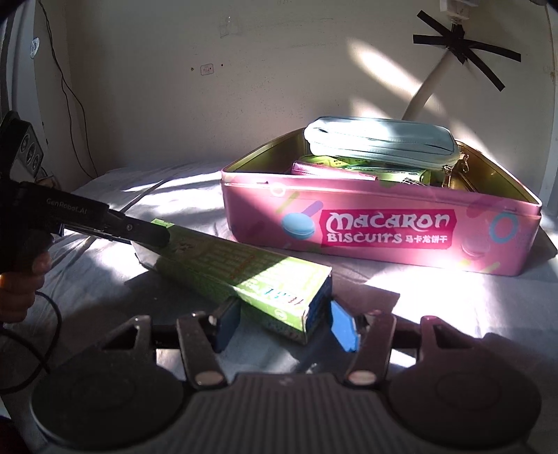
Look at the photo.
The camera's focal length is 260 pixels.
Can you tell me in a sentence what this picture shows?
A black gripper reaches toward a long green box on a pale surface, in front of an open pink container filled with other items, while a hand and another black device come in from the left.
Depth check: is the cream wall at (244, 87) in front of the bed sheet at (435, 307) from the camera's point of view?
nope
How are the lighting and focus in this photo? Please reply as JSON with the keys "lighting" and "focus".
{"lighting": "uneven, with bright patches of light and strong shadows", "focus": "mostly clear"}
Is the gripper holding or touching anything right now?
Yes, its black fingers are against the near end of a long, shiny green box.
